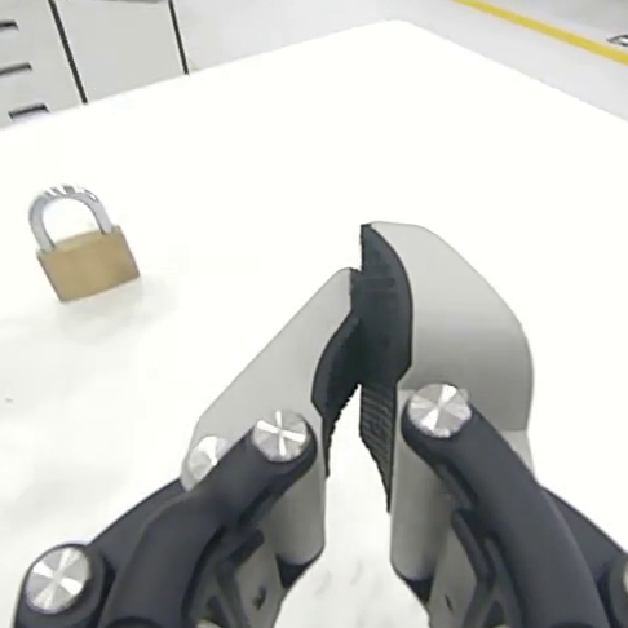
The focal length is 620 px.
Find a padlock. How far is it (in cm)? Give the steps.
Pixel: (84, 265)
Endpoints: (38, 255), (114, 226)
Size in the image = sqrt((114 - 38)^2 + (255 - 226)^2) = 81 px
Real size ≈ 4.3 cm
Distance = focal length * real size / size in the image = 620 * 4.3 / 81 = 32.9 cm
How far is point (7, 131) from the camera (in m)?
0.541
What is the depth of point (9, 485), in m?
0.245
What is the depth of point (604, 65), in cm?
226.3
